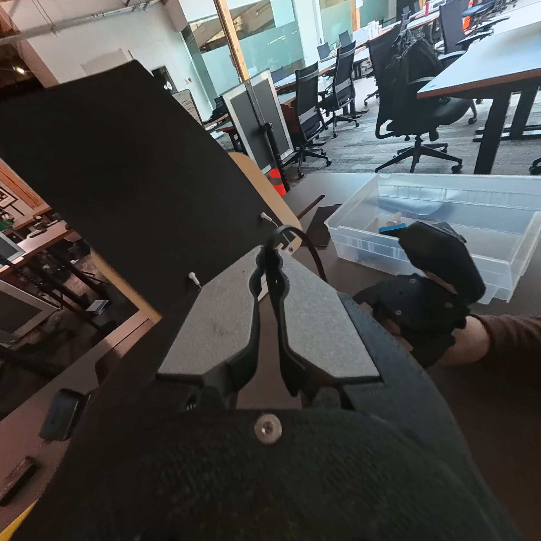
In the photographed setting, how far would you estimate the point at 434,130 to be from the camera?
1.761m

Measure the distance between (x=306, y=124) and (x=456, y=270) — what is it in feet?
9.809

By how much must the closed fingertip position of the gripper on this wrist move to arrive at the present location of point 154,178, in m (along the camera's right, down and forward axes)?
(-0.198, -0.143, 0.236)

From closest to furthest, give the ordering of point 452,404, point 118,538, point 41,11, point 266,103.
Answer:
point 118,538
point 452,404
point 266,103
point 41,11

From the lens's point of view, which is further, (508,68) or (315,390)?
(508,68)

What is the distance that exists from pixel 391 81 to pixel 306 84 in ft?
3.417

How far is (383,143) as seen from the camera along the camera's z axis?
278.0cm

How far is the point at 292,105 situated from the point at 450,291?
3.211 m

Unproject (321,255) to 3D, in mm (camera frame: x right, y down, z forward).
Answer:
(123, -35, 553)

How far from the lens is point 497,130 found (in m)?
1.259

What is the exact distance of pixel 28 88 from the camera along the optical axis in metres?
4.807

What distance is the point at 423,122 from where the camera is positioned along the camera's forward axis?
1.668 metres

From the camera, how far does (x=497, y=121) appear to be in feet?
4.059

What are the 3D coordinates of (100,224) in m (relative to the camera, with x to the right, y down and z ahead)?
(-0.256, -0.069, 0.341)

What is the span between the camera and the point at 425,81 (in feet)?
4.785

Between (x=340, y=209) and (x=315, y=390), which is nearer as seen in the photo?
(x=315, y=390)

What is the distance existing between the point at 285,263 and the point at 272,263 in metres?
0.014

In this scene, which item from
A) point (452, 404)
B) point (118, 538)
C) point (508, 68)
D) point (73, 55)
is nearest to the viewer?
point (118, 538)

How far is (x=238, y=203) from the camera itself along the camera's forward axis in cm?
44.1

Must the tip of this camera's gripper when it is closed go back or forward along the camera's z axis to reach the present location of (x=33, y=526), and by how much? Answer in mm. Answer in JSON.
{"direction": "back", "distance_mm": 112}

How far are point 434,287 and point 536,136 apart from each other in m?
2.811

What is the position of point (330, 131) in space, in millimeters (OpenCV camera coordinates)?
(1017, -2340, 3819)

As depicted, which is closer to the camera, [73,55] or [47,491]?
[47,491]

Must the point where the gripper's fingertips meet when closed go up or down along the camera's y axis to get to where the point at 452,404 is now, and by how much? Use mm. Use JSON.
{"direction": "down", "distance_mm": 179}

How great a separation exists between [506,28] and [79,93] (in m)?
7.360

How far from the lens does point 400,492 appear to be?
0.041 metres

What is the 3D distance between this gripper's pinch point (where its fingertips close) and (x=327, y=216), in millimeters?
557
